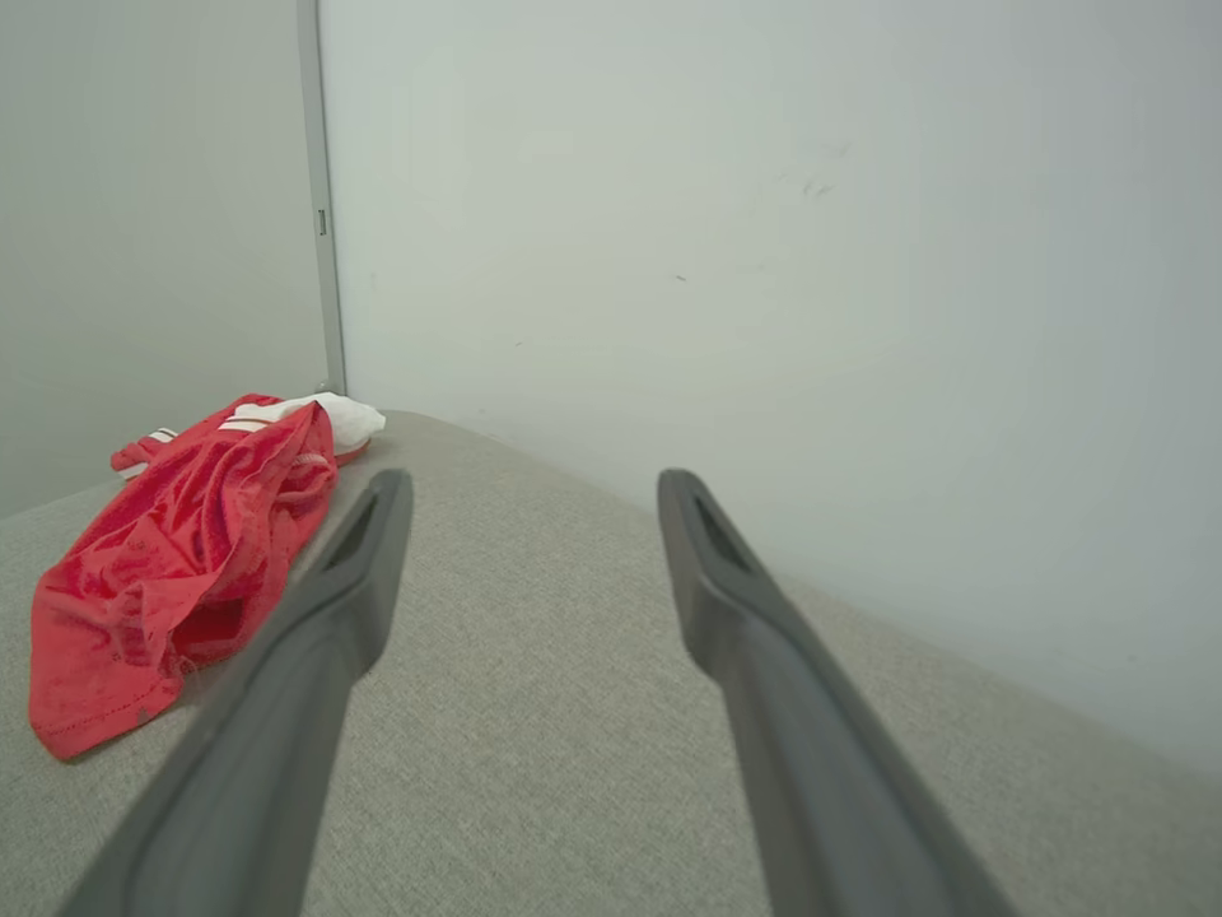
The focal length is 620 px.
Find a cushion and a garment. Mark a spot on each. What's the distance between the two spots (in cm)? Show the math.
Cushion: pixel (535, 787), depth: about 27.1 cm
Garment: pixel (161, 590), depth: about 29.5 cm
Difference in the image plane: about 19.7 cm
Depth difference = 29.5 - 27.1 = 2.4 cm
Distance = sqrt(difference in the image plane^2 + depth difference^2) = sqrt(19.7^2 + 2.4^2) = 19.8 cm
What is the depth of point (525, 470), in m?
0.56
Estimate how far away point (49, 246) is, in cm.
70.2
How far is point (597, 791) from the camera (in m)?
0.27
